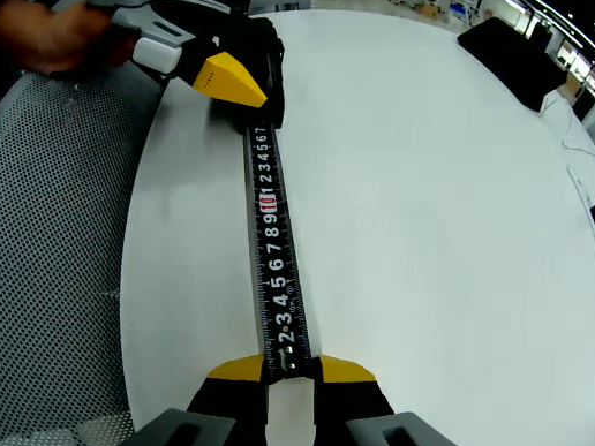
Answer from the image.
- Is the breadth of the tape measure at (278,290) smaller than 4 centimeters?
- yes
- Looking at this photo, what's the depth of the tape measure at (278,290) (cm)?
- Roughly 11.9 centimeters from the viewpoint.
